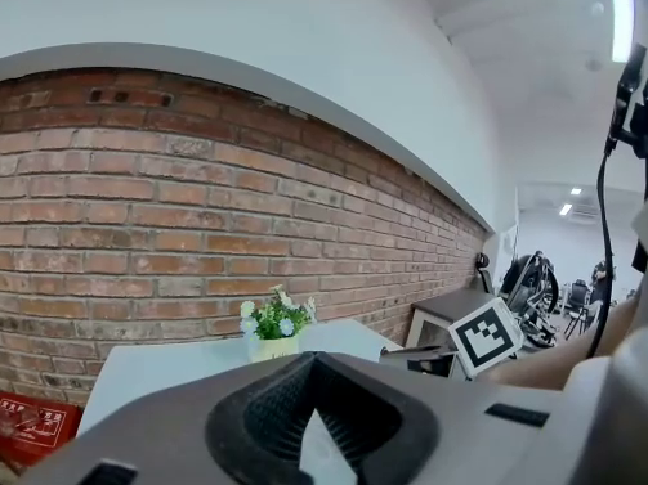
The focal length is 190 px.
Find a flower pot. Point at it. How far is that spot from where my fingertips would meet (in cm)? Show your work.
Where the fingertips would meet: at (321, 348), depth ≈ 11.0 cm
Flower pot: at (264, 349), depth ≈ 40.9 cm
Ahead = object depth - fingertip depth = 40.9 - 11.0 = 29.9 cm
Right of the fingertips ≈ -10.6 cm
Down from the fingertips ≈ 14.9 cm
Distance = sqrt(ahead^2 + right^2 + down^2) = sqrt(29.9^2 + (-10.6)^2 + 14.9^2) = 35.0 cm
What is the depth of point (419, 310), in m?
1.011
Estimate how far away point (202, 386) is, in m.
0.069
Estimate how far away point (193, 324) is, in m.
0.466
